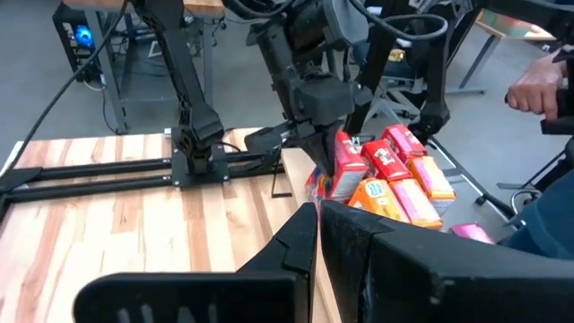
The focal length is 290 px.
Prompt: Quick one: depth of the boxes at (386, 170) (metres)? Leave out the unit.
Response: 0.39

